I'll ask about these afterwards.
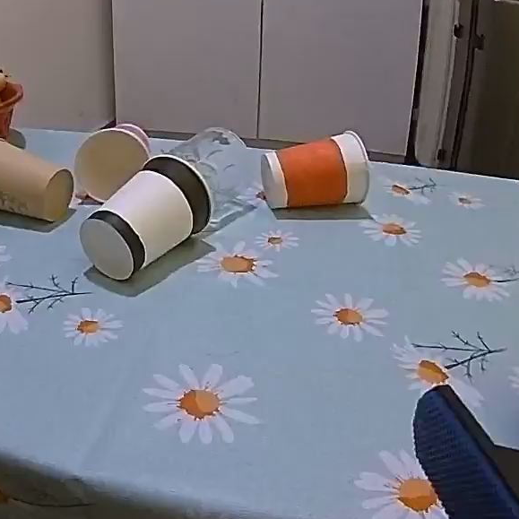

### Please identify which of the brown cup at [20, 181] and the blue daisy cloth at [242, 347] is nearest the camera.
The blue daisy cloth

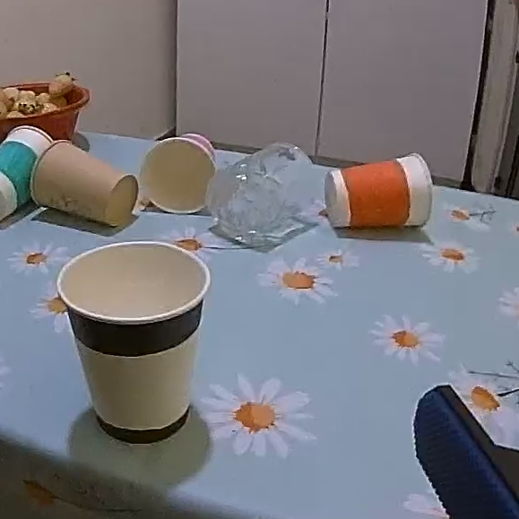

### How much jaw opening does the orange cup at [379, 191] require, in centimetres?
Roughly 6.3 cm

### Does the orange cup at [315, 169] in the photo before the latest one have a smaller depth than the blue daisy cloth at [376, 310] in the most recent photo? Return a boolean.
False

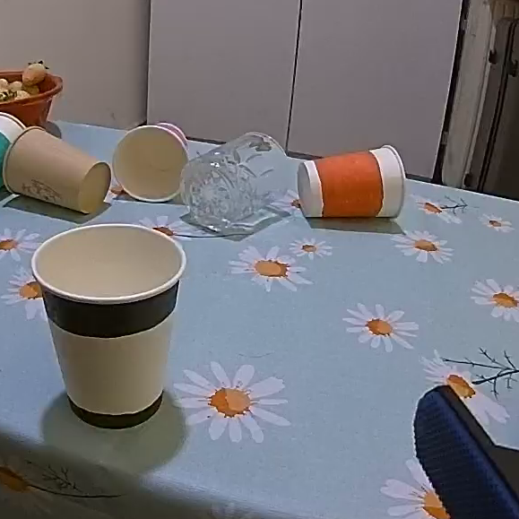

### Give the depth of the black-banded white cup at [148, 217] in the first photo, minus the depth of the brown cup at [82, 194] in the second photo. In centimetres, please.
-8.6 cm

